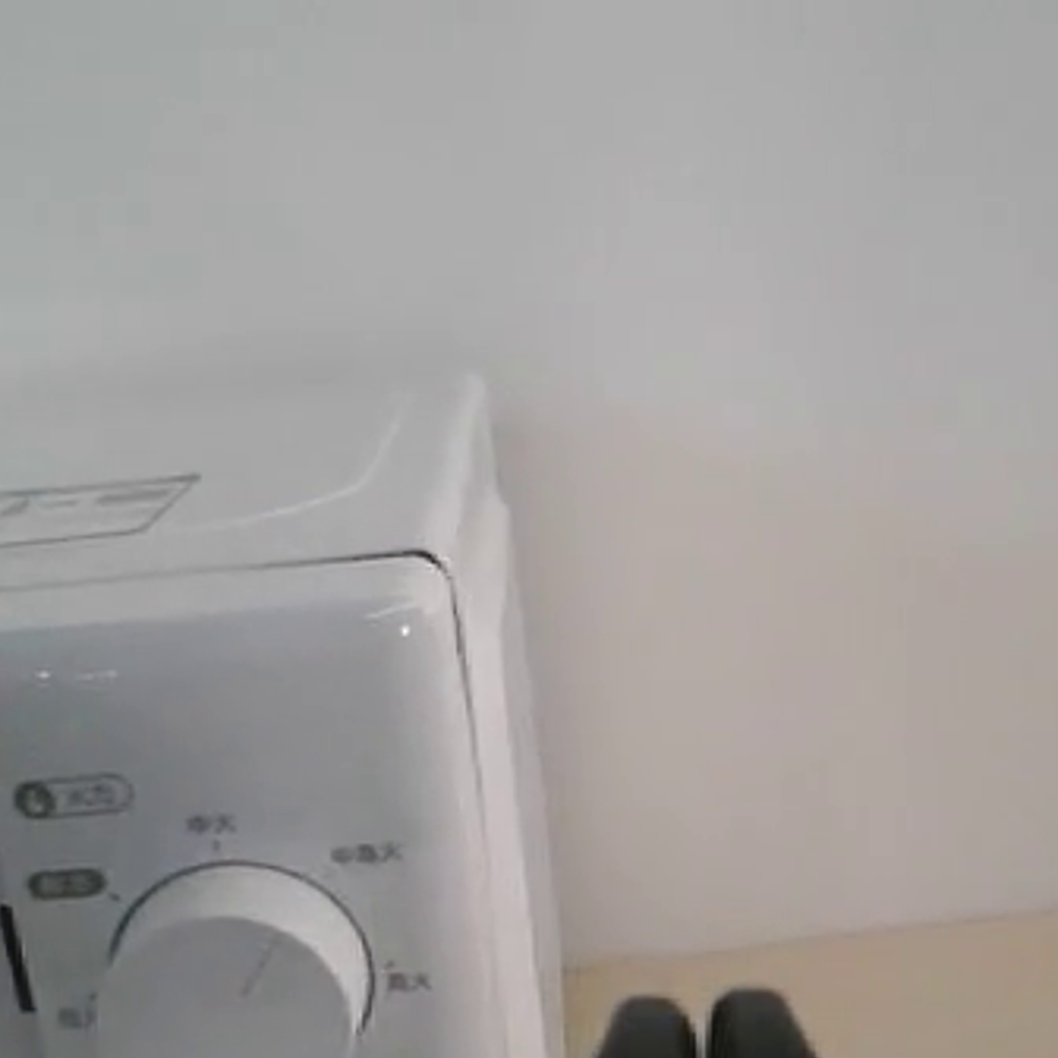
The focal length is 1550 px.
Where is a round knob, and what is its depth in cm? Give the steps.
Position in the image: (234, 999)
Edge pixels: (113, 960), (355, 1041)
Span in pixels = √((355 - 113)² + (1041 - 960)²) = 255 px
Real span ≈ 4.2 cm
Depth = focal length × real span / span in pixels = 1550 × 4.2 / 255 = 25.5 cm
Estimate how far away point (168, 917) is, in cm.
26.1
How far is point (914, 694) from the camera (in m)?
0.620
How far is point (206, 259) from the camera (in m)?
0.536
